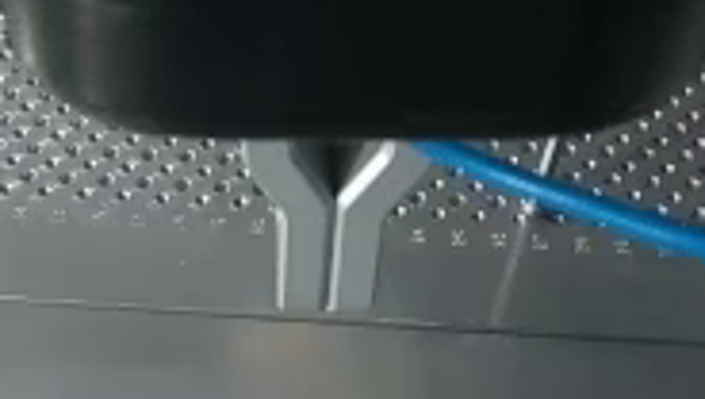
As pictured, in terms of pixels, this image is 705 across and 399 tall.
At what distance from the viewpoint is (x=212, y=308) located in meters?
0.54

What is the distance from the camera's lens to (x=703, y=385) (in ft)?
1.77

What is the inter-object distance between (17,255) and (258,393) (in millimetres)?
140

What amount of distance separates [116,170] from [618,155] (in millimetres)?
264

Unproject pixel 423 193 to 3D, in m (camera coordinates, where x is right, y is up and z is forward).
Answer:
(0.036, 0.003, 0.602)

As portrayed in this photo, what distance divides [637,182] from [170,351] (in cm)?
26.1

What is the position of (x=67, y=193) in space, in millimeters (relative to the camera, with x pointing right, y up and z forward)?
(-144, 3, 580)

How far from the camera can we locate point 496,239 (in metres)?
0.59

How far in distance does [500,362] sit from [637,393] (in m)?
0.06

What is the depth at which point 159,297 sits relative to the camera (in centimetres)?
54.2

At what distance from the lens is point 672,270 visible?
58.3 centimetres

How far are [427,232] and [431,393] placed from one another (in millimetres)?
94

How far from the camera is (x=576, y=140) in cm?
65.7

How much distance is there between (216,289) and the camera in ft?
1.80

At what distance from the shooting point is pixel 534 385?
0.53m

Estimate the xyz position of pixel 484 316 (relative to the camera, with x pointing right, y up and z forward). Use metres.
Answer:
(0.062, -0.055, 0.554)

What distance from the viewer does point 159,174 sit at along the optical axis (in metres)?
0.59
